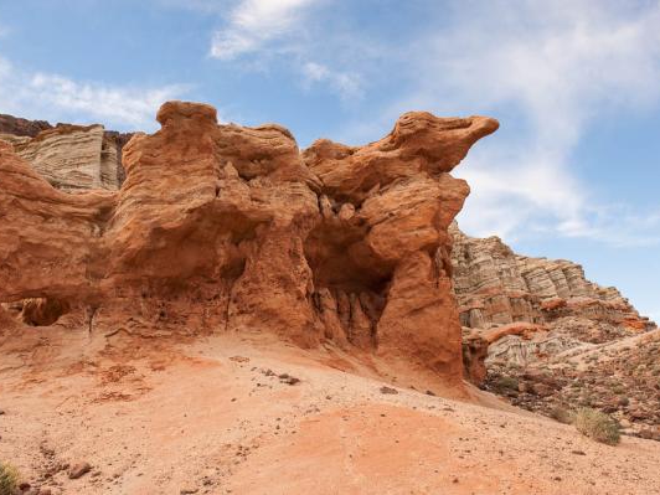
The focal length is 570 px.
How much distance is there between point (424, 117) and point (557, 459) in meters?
12.1

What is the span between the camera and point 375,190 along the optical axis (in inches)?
663

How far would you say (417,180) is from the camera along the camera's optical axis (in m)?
16.3

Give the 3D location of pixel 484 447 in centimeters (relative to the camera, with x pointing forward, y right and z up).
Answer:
(680, 186, -241)

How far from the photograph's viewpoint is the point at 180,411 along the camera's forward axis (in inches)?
355

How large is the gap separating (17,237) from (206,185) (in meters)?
4.15

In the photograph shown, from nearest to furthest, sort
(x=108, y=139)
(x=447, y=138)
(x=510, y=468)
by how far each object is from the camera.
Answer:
(x=510, y=468), (x=447, y=138), (x=108, y=139)

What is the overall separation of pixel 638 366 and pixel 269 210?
2064cm

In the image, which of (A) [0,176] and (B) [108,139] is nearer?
(A) [0,176]

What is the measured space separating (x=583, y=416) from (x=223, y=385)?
579cm

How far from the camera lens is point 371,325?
16.3 meters

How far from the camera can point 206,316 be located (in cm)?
1323

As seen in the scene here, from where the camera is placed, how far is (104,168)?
33.9 metres

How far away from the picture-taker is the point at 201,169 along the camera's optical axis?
13.6 m

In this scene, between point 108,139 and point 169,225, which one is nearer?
point 169,225

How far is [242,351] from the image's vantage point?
39.3 ft

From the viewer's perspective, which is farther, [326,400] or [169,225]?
[169,225]

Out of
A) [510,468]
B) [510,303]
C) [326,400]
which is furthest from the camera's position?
[510,303]

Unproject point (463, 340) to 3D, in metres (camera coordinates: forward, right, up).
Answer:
(21.13, 5.00, -3.48)

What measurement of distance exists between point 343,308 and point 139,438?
9024mm

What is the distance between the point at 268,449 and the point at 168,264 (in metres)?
6.98

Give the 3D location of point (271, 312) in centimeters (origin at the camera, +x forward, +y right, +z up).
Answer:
(1329, -138, -151)

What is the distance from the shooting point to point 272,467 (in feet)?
22.1
